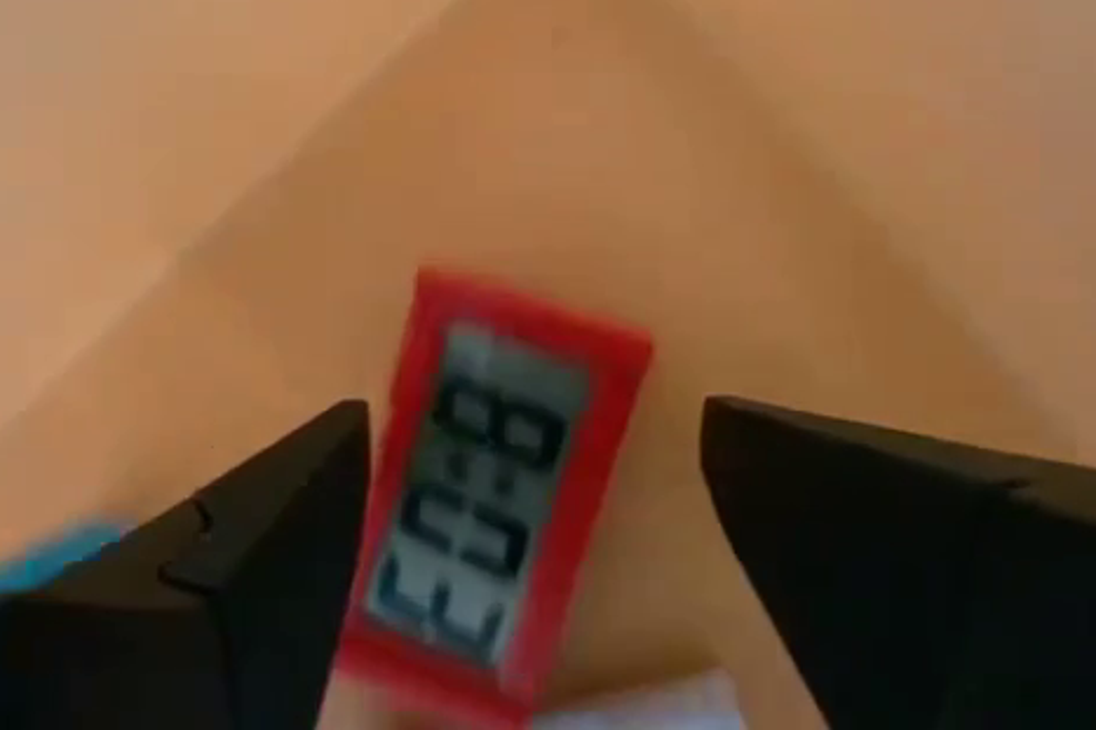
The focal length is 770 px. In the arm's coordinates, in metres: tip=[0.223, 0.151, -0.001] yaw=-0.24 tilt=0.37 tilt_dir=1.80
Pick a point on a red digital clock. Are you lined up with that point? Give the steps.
Red digital clock: at (489, 501)
Where the gripper would land: (547, 428)
Gap right in the image ≈ -0.009 m
Gap up in the image ≈ -0.011 m
Image right, in the arm's axes = (cos(yaw), sin(yaw)) = (cos(-0.24), sin(-0.24)) = (0.971, -0.238)
Image up, in the arm's axes = (-sin(yaw), cos(yaw)) = (0.238, 0.971)
Move = gap right * image right + gap up * image up = -0.009 * (0.971, -0.238) + (-0.011) * (0.238, 0.971) = (-0.011, -0.009) m
Goal = tip + move = (0.223, 0.151) + (-0.011, -0.009) = (0.212, 0.142) m
Distance to move = sqrt((-0.011)^2 + (-0.009)^2) = 0.014 m
Lined up (within 0.02 m)? 0.014 < 0.02, so yes
